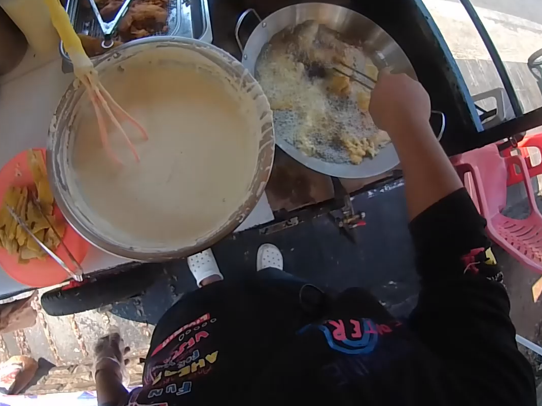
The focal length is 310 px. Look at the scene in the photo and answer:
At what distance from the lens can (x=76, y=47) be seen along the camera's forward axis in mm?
303

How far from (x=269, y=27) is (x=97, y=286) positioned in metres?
0.957

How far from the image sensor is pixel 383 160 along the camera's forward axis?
26.94 inches

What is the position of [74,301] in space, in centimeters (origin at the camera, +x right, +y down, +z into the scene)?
(-63.2, 32.7, 82.9)

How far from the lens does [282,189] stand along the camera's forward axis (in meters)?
0.825

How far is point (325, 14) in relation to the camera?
1.815 ft

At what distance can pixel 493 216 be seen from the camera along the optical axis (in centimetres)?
141.7

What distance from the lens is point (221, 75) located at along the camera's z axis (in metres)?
0.406

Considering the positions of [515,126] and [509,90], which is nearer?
[515,126]

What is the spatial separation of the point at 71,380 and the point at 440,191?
1.541m

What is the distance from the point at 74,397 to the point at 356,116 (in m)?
1.326

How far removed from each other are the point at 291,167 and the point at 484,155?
137.6 centimetres

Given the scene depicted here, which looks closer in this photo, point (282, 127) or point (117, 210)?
point (117, 210)

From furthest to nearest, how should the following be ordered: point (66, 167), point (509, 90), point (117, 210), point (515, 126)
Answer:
point (509, 90) > point (515, 126) > point (117, 210) > point (66, 167)

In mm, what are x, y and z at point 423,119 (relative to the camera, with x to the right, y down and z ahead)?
(213, -114, 383)

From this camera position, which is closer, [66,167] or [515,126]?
[66,167]

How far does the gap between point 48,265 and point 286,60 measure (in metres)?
0.623

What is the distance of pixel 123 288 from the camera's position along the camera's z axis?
1.043m

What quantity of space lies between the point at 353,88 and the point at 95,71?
56.7 cm

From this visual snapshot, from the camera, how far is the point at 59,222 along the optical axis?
0.404 metres

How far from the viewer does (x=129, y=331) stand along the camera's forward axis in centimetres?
131.7

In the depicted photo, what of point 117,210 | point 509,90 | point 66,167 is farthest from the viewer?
point 509,90

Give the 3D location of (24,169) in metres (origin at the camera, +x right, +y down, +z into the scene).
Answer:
(-0.395, -0.052, 0.383)
